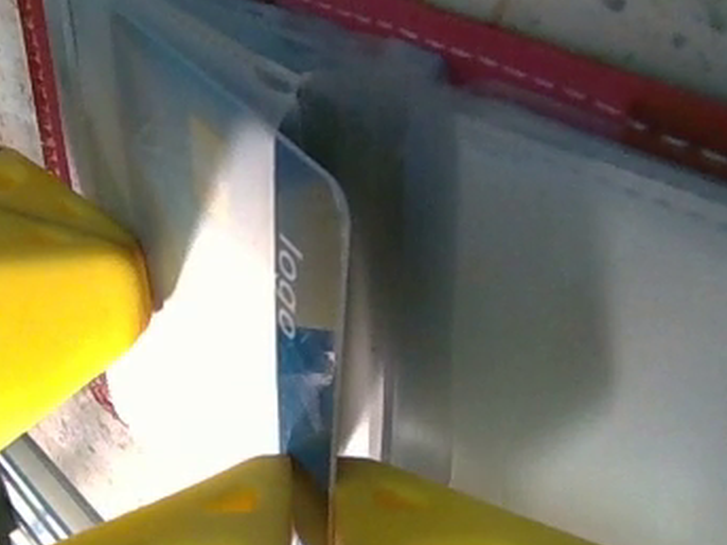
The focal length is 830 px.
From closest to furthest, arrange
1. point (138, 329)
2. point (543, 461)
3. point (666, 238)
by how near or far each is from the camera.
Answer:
point (666, 238) → point (543, 461) → point (138, 329)

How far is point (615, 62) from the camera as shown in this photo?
0.064m

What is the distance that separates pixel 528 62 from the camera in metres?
0.069

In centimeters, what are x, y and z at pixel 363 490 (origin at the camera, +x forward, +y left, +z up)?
(8.2, 0.0, -2.1)

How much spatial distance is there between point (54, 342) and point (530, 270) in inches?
2.63

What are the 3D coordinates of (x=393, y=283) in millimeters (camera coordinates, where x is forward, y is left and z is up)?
(89, -3, -1)

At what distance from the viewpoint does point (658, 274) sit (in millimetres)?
67

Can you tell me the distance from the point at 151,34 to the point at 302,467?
0.181 ft

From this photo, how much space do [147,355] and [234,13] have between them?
7.5 centimetres

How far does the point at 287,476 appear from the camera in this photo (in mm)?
85

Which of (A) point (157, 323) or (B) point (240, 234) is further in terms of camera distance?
(A) point (157, 323)

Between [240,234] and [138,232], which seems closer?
[240,234]

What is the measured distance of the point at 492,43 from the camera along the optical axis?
0.231ft

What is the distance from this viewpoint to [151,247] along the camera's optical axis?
0.126m

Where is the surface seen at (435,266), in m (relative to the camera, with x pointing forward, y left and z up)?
(0.084, -0.007, 0.001)

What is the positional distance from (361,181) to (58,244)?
1.90 inches

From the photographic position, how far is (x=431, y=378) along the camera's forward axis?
0.304 ft

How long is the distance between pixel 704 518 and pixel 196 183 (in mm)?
68

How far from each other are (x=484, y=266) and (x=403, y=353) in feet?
0.061

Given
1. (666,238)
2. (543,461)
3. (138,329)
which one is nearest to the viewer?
(666,238)

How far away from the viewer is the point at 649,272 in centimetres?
6.8

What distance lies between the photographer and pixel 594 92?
0.066 m

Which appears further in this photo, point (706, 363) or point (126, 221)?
point (126, 221)
